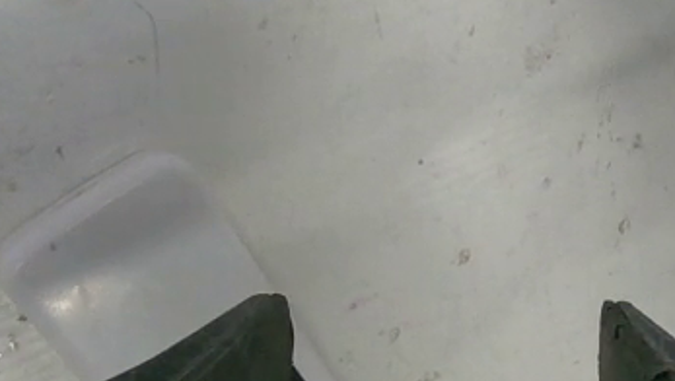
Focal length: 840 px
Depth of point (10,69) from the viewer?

22.3 cm

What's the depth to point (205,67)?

24.4 cm

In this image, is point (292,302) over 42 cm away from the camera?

no

